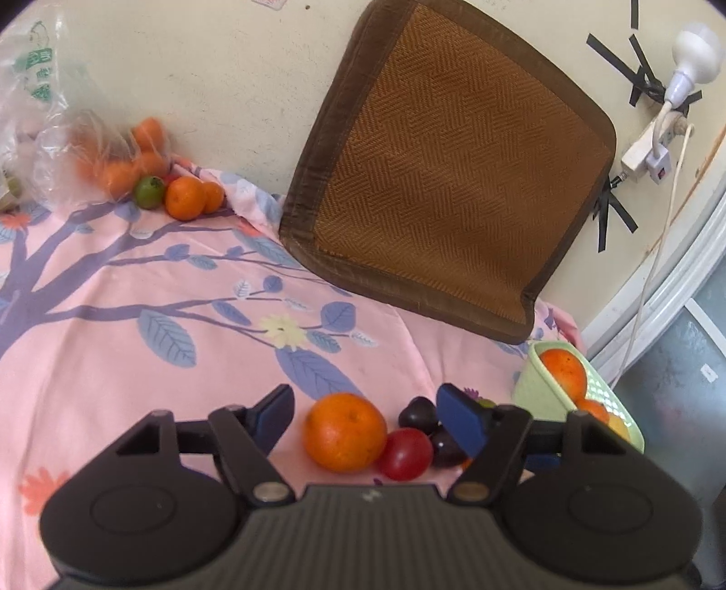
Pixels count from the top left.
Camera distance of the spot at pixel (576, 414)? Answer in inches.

About 3.5 in from the camera.

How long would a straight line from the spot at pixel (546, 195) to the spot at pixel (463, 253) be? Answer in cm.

I'd say 13.9 cm.

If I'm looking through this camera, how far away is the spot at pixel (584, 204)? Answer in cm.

Approximately 39.0 cm.

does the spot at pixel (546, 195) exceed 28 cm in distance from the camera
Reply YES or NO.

YES

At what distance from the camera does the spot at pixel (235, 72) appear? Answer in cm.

That's 24.6 cm.

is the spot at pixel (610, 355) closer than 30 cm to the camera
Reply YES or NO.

NO

